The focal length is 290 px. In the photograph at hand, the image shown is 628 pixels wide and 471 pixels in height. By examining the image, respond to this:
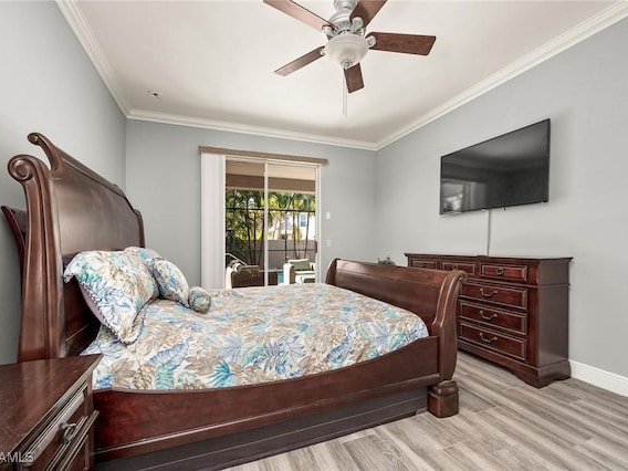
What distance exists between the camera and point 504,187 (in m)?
2.88

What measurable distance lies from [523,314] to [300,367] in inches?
76.8

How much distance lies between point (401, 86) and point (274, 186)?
2.36 metres

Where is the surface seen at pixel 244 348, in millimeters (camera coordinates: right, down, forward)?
(-333, 545, 1405)

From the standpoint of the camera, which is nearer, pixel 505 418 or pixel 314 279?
pixel 505 418

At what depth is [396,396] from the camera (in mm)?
1805

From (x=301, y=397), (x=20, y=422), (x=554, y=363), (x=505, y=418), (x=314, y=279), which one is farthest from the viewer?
(x=314, y=279)

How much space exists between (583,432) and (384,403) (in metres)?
1.16

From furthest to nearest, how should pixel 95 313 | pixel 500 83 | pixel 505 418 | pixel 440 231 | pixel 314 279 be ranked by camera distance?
pixel 314 279 > pixel 440 231 > pixel 500 83 > pixel 505 418 > pixel 95 313

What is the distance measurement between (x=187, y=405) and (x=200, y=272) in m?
3.03

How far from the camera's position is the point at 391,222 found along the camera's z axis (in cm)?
482

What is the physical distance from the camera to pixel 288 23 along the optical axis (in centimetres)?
230

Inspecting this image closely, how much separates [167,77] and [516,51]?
342cm

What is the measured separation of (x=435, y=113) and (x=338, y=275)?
2608 mm

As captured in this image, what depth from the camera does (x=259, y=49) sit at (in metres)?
2.61

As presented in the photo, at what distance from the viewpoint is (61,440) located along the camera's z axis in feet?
2.54

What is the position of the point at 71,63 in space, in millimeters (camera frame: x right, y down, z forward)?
(-1824, -1291, 2185)

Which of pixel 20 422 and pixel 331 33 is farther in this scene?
pixel 331 33

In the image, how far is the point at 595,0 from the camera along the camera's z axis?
2.12 metres

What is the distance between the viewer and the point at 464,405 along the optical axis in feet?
6.63

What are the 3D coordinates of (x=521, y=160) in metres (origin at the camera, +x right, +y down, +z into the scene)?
(1.92, -0.69, 2.73)

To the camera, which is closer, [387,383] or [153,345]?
[153,345]

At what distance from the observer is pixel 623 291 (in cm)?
218
